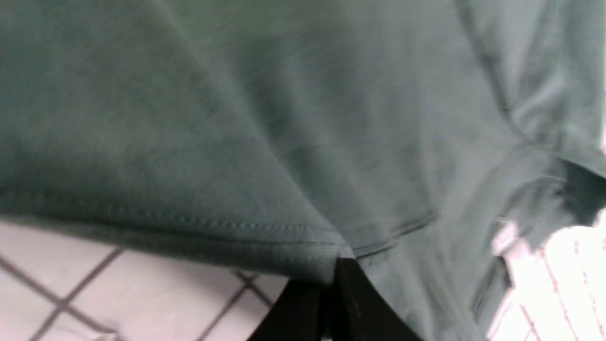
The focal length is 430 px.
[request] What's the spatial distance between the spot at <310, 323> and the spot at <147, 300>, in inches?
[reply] 3.3
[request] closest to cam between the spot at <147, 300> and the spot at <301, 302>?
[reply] spot at <301, 302>
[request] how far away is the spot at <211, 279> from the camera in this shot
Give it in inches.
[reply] 6.2
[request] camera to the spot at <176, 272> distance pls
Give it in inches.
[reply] 5.8
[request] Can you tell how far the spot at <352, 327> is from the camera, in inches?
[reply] 3.2
